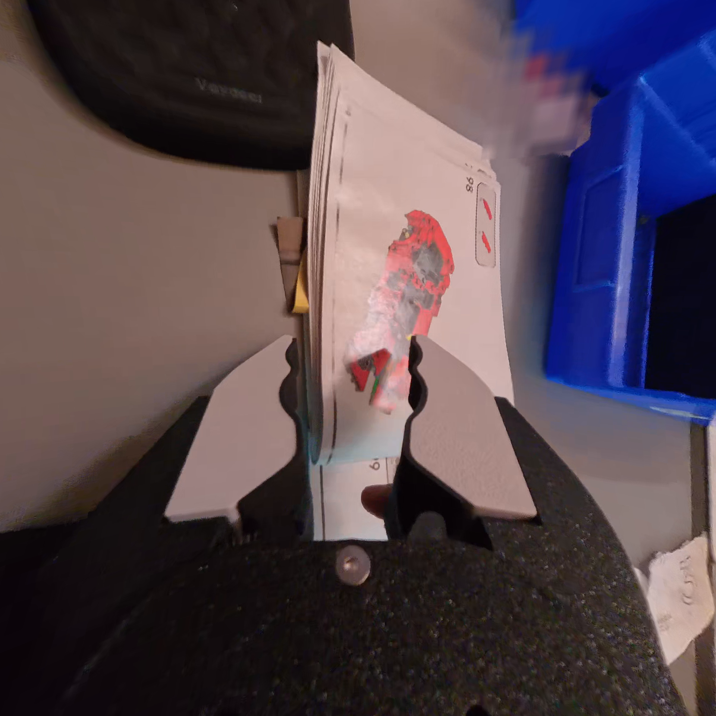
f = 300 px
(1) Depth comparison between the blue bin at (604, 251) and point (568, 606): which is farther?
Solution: blue bin at (604, 251)
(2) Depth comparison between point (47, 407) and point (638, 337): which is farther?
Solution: point (638, 337)
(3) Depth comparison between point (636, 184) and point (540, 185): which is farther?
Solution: point (540, 185)
